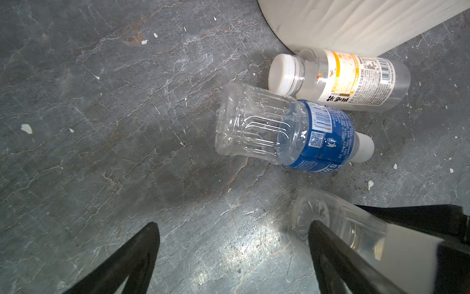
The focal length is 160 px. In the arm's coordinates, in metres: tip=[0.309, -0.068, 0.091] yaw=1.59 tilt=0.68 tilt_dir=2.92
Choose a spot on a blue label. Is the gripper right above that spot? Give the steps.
Blue label: pixel (327, 150)
Spot straight below the gripper: (218, 206)
Gap right in the image ≈ 0.086 m
Gap up in the image ≈ 0.048 m
Image right, in the arm's axes = (cos(yaw), sin(yaw)) = (cos(1.59), sin(1.59)) = (-0.019, 1.000)
Image up, in the arm's axes = (-sin(yaw), cos(yaw)) = (-1.000, -0.019)
Move = gap right · image right + gap up · image up = 0.086 · (-0.019, 1.000) + 0.048 · (-1.000, -0.019) = (-0.050, 0.085) m
Target = tip + move = (0.309, -0.068) + (-0.050, 0.085) = (0.259, 0.017) m
Distance to move = √((-0.050)² + 0.085²) = 0.099 m
Lined up (within 0.02 m)? 0.099 ≥ 0.02, so no
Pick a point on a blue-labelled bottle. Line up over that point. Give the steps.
Blue-labelled bottle: pixel (301, 134)
Spot straight below the gripper: (218, 206)
Gap right in the image ≈ 0.062 m
Gap up in the image ≈ 0.061 m
Image right, in the arm's axes = (cos(yaw), sin(yaw)) = (cos(1.59), sin(1.59)) = (-0.019, 1.000)
Image up, in the arm's axes = (-sin(yaw), cos(yaw)) = (-1.000, -0.019)
Move = gap right · image right + gap up · image up = 0.062 · (-0.019, 1.000) + 0.061 · (-1.000, -0.019) = (-0.062, 0.061) m
Target = tip + move = (0.309, -0.068) + (-0.062, 0.061) = (0.247, -0.007) m
Distance to move = √((-0.062)² + 0.061²) = 0.087 m
Lined up to begin with (within 0.02 m)? 0.087 ≥ 0.02, so no
